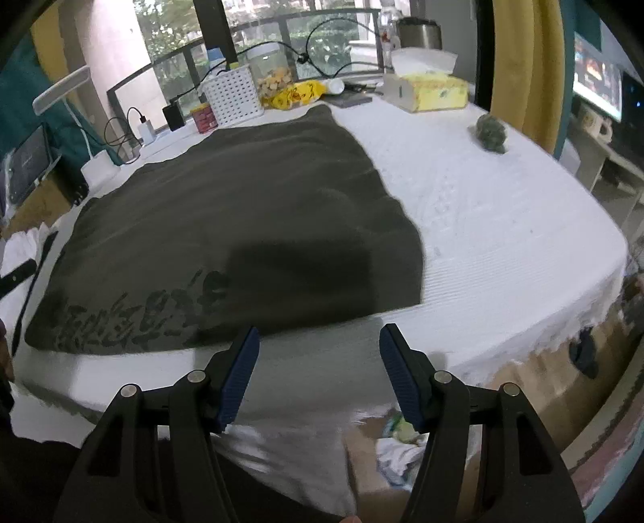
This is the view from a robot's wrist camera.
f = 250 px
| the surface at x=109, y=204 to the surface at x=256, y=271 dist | 38.6 centimeters. |
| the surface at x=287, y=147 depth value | 26.6 centimeters. |
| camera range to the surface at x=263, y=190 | 22.5 centimeters. |
